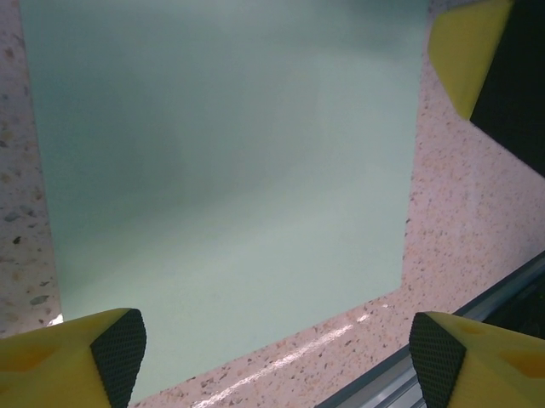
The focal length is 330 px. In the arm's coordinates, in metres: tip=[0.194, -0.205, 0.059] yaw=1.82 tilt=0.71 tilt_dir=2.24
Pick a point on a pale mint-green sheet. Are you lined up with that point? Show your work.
Pale mint-green sheet: at (227, 139)
Where the gripper would land, going straight down: (200, 269)
Gap right in the picture ≈ 0.014 m
Gap up in the picture ≈ 0.050 m
Picture right, in the arm's axes = (cos(yaw), sin(yaw)) = (cos(1.82), sin(1.82)) = (-0.247, 0.969)
Picture up, in the arm's axes = (-sin(yaw), cos(yaw)) = (-0.969, -0.247)
Move = gap right * picture right + gap up * picture up = 0.014 * (-0.247, 0.969) + 0.050 * (-0.969, -0.247) = (-0.052, 0.001) m
Target = tip + move = (0.194, -0.205) + (-0.052, 0.001) = (0.142, -0.204) m
Length of the move = sqrt((-0.052)^2 + 0.001^2) = 0.052 m
Lined up (within 0.02 m)? 0.052 >= 0.02, so no
